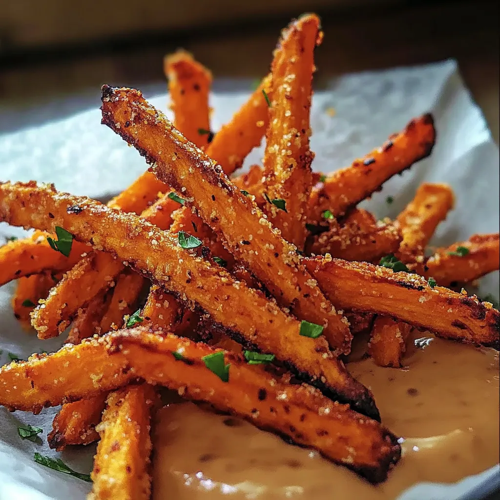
[request] To pick up the orange flesh of fry at (x=224, y=210), how wide is it across? I need it in m.
[reply] about 0.011 m
[request] So how long's the orange flesh of fry at (x=224, y=210)? I need it in m.
[reply] about 0.083 m
[request] I'd like the real length of the green herb garnish at (x=59, y=466), please. I need it in m.
[reply] about 0.015 m
